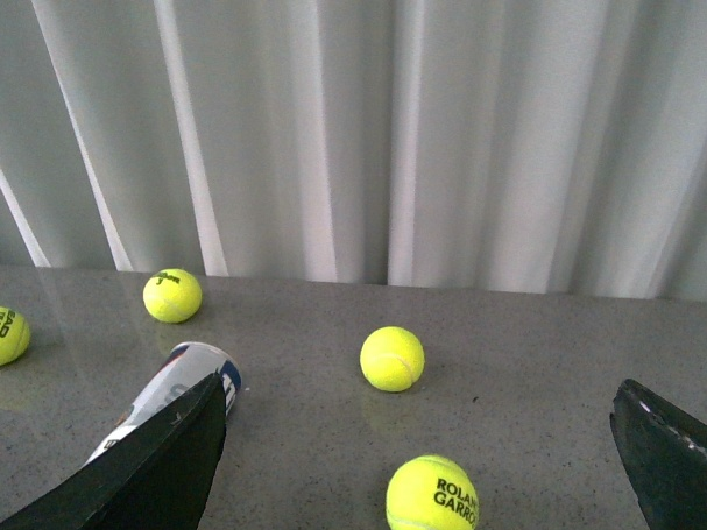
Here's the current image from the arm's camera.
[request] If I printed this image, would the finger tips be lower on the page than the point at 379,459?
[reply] No.
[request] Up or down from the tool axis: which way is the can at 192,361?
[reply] down
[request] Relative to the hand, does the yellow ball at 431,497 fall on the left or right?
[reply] right
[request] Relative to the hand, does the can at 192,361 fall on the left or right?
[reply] left
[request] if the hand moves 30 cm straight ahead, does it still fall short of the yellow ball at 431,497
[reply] No.
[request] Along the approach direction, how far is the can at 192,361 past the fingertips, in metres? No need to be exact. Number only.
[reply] 0.26
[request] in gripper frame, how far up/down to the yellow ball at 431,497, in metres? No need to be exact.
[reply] down by 0.22
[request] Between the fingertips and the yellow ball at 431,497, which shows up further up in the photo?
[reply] The fingertips.
